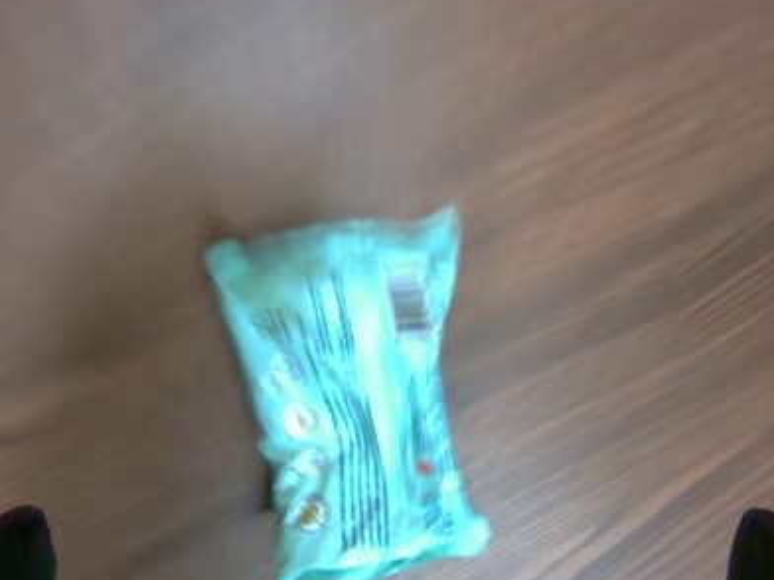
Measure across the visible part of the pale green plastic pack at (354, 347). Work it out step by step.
Actual span ≈ 12.6 cm
Edge pixels: (329, 223), (401, 569)
Apparent span = √((401 − 329)² + (569 − 223)²) = 353 px
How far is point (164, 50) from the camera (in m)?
0.20
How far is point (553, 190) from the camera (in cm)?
23.9
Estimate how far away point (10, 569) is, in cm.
8.5
